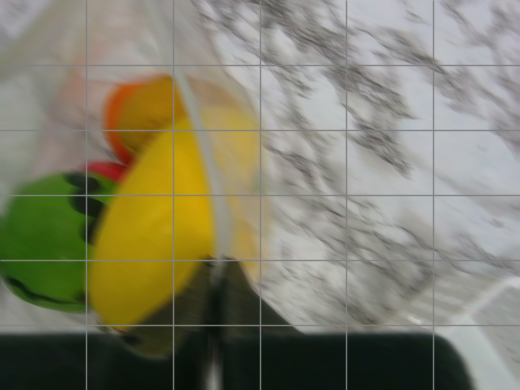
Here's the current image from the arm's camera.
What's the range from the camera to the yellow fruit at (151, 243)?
Around 159 millimetres.
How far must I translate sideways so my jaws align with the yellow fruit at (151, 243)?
30 millimetres left.
